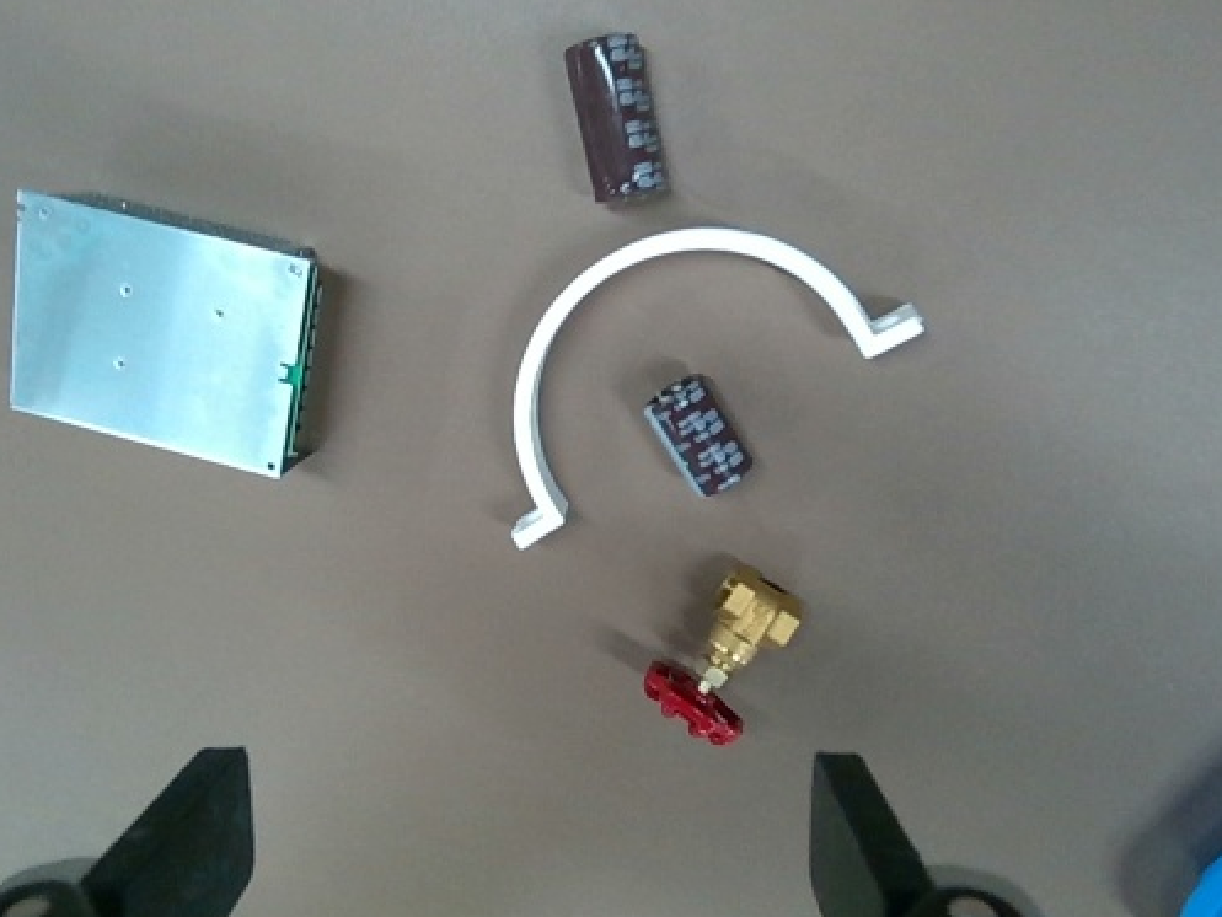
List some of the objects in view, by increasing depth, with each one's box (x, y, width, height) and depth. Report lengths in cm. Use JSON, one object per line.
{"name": "cylindrical capacitor", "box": [566, 32, 103, 170], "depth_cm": 36.8}
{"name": "silver metal box", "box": [10, 192, 312, 285], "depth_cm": 40.8}
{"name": "brass valve", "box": [696, 565, 108, 126], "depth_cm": 42.8}

